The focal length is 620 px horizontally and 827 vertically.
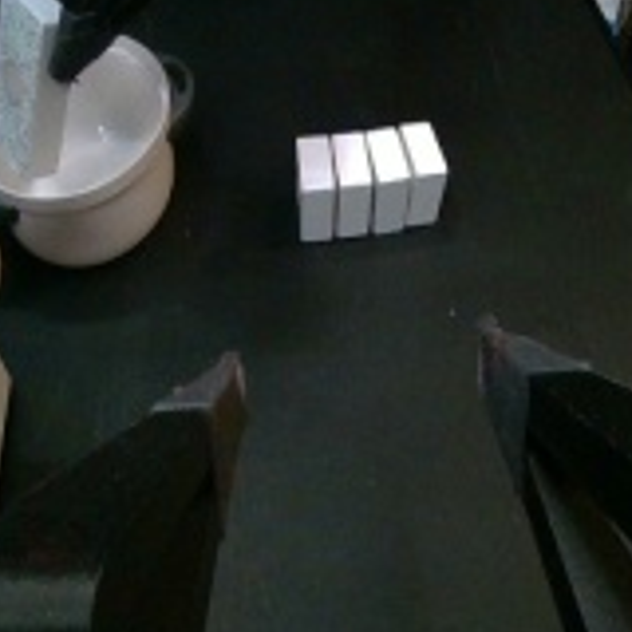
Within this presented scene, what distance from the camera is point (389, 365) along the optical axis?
37.2 centimetres

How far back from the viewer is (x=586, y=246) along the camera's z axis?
0.41m

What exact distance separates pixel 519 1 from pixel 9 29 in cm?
42.3

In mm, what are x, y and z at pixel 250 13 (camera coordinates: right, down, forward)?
(-56, -196, 529)

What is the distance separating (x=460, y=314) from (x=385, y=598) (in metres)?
0.14

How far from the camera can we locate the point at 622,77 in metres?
0.50

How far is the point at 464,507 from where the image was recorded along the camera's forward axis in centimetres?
33.0

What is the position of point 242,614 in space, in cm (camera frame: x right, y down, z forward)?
(-3.5, 10.9, 30.9)

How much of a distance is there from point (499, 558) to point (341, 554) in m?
0.08

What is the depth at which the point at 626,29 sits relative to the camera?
912 millimetres

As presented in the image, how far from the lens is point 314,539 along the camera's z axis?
324 mm

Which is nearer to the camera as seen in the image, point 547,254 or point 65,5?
point 65,5

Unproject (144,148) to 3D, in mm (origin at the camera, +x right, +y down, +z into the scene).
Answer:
(-103, -77, 378)

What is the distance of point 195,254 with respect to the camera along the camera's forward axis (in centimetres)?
41.0

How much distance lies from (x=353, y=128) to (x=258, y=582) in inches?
10.38

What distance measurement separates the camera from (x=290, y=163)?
450mm

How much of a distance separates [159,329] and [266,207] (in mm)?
99

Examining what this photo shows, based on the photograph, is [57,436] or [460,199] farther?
[460,199]

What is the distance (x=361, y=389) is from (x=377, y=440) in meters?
0.03

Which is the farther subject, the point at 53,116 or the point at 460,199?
the point at 460,199

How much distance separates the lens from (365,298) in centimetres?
39.5
